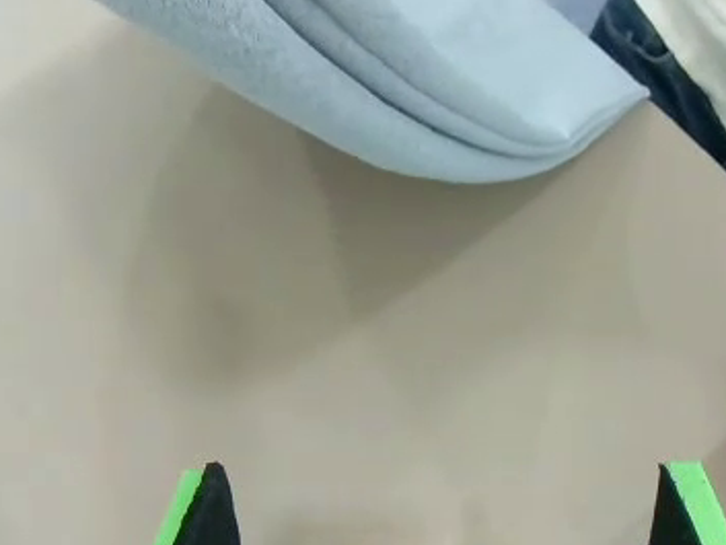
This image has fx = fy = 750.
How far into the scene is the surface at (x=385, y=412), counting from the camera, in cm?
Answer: 44.0 cm.
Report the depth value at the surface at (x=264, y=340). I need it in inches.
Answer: 17.8 in.
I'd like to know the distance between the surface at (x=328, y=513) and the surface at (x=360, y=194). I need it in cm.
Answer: 20.4 cm.
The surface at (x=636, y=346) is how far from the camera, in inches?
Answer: 18.1 in.
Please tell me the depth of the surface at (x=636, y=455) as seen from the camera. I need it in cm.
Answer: 43.5 cm.
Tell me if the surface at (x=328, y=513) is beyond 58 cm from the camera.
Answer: No.
